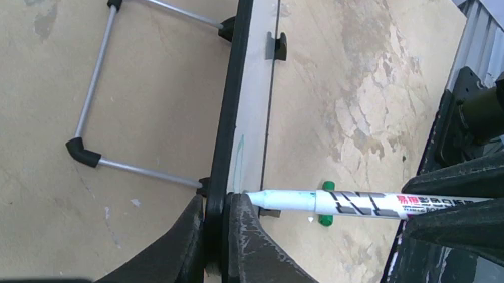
(1) quick check: the white marker at <376, 205> left or right of the tool tip
Solution: Right.
(2) If the hand keeps moving straight where it points, how far until the fingertips are level with the white marker at <376, 205> in mm?
Solution: 12 mm.
